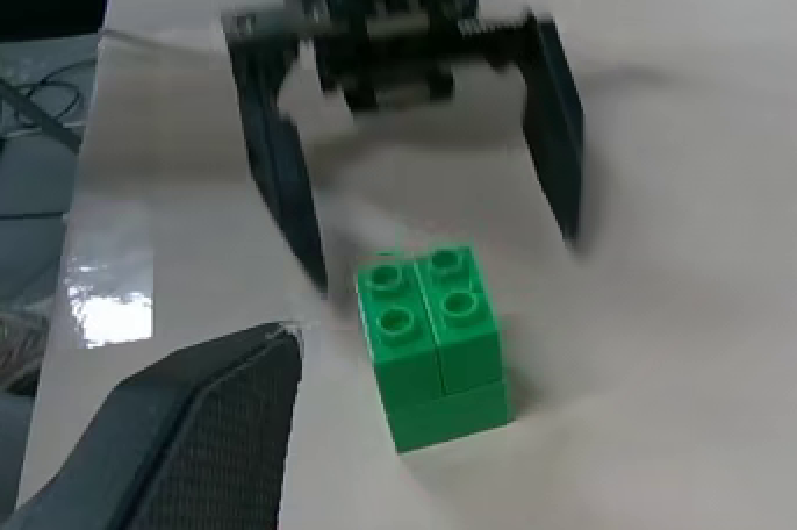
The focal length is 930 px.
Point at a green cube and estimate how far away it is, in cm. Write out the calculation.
Pixel: (463, 324)
Edges: (446, 247), (477, 386)
Size in pixels = sqrt((477 - 446)**2 + (386 - 247)**2) = 142 px
Actual size ~ 3.4 cm
Distance = focal length * actual size / size in pixels = 930 * 3.4 / 142 = 22.3 cm
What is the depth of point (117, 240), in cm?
29.0
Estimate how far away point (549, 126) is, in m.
0.277
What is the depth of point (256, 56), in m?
0.273
